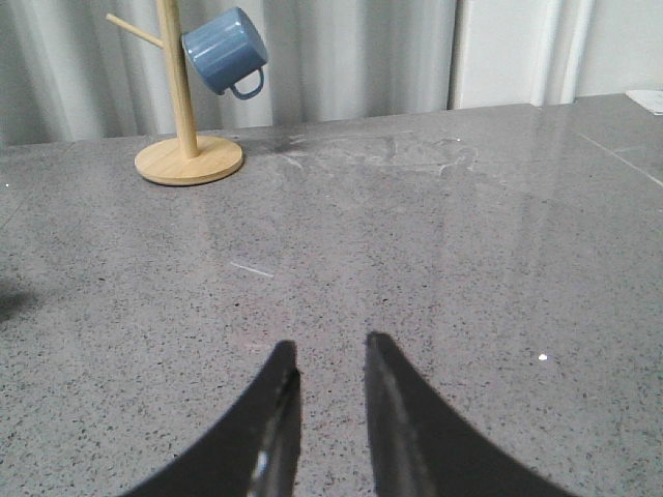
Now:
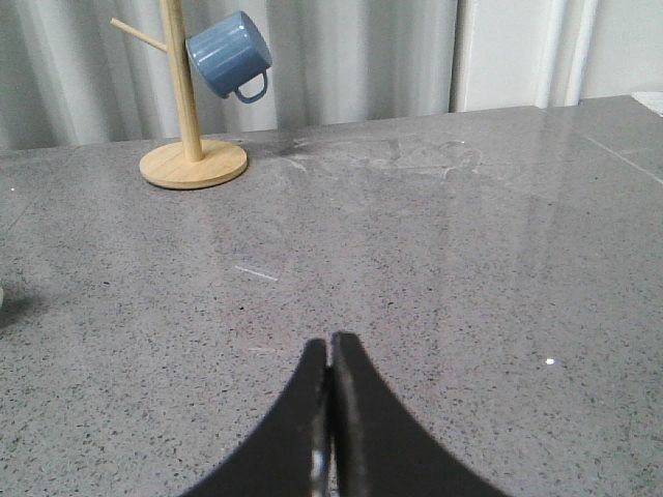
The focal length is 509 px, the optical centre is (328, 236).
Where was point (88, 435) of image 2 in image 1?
[83, 430]
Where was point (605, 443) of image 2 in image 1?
[597, 438]
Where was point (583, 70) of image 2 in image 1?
[578, 69]
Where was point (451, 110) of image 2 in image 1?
[448, 107]
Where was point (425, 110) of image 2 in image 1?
[422, 107]
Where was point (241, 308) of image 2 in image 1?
[237, 304]
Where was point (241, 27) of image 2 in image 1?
[238, 23]
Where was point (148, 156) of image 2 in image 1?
[144, 152]
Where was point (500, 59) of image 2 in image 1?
[496, 57]
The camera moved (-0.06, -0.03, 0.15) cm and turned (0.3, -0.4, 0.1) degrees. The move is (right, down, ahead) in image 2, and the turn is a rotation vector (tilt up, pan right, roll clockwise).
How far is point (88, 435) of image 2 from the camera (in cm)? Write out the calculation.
In image 1: (83, 430)
Lens distortion: small
Without the rotation = (83, 430) rotated by (-0.3, 0.4, -0.1) degrees = (87, 433)
Shift in y = 433 - 435 = -2 px, too small to triangulate
Depth ≈ 29.9 cm
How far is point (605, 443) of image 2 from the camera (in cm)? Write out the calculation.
In image 1: (597, 438)
Lens distortion: small
Without the rotation = (597, 438) rotated by (-0.3, 0.4, -0.1) degrees = (602, 441)
Shift in x = 602 - 605 = -3 px, too small to triangulate
Depth ≈ 28.0 cm
